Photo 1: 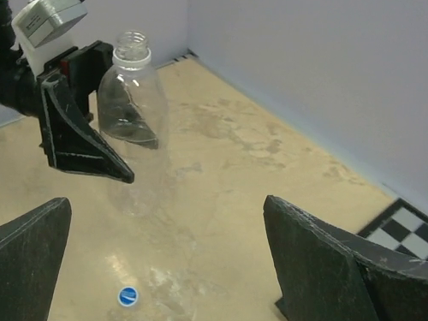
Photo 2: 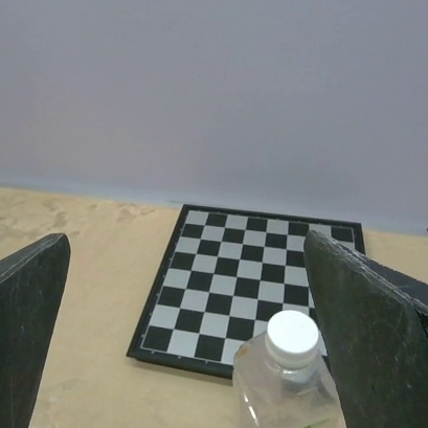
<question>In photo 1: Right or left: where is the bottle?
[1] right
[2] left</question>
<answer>2</answer>
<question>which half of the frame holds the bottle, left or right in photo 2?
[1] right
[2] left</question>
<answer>1</answer>
